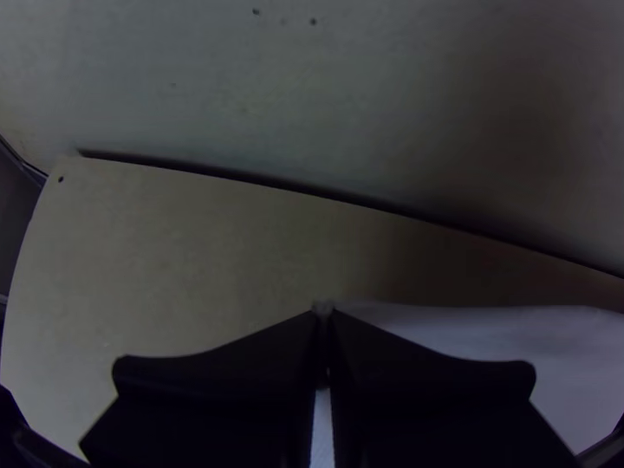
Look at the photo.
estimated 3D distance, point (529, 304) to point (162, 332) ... 31.1 centimeters.
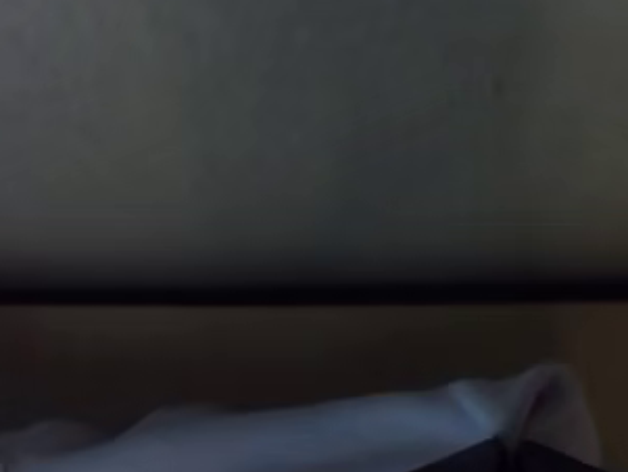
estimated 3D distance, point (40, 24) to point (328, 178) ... 10.4 centimeters.
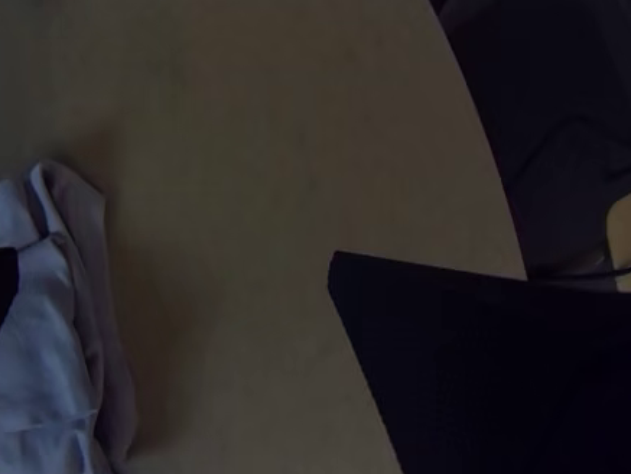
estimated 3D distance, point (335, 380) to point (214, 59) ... 24.4 centimeters.
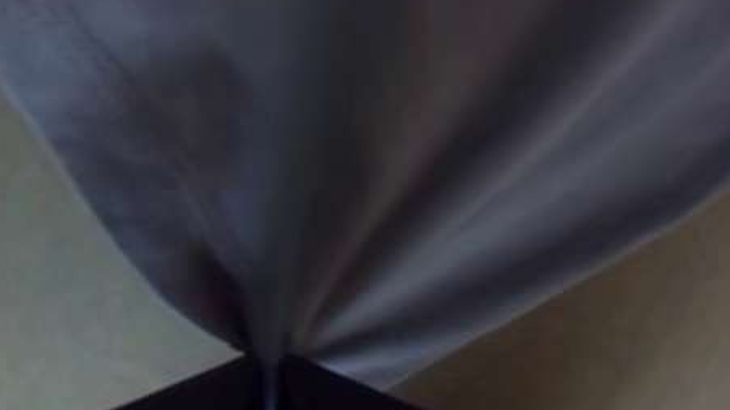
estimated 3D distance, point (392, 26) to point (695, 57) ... 7.5 centimeters.
